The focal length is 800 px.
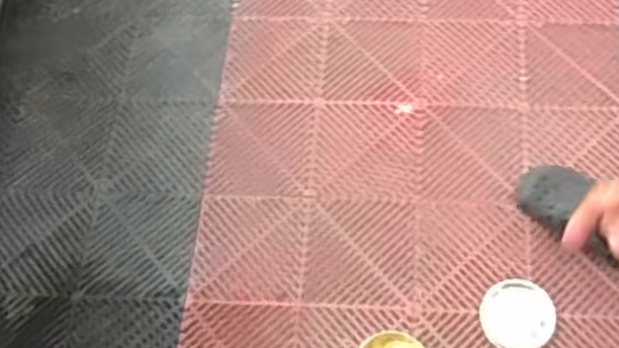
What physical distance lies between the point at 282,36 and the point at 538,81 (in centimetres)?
52.8

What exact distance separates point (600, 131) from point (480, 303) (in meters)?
0.415

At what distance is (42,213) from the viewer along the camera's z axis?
1.569 meters

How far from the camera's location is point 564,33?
1.585m

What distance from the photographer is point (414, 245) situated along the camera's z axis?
1.447 m

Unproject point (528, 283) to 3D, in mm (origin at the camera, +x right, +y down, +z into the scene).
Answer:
(383, 192, 1391)

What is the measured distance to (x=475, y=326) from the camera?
137.5 cm

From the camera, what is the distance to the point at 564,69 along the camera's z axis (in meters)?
1.552

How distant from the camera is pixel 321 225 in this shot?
1.480 m

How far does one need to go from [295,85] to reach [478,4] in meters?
0.422

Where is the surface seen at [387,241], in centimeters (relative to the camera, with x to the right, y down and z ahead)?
(14.3, 12.1, 145.7)

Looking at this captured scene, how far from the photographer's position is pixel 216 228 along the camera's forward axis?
1.500m

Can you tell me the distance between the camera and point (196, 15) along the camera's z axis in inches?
67.35

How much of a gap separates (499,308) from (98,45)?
988 millimetres

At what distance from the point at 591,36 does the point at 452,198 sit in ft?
1.498

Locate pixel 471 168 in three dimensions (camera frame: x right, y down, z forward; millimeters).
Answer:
(306, -10, 1495)

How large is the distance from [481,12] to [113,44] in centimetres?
77.7

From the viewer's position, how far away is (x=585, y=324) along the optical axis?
1348 millimetres
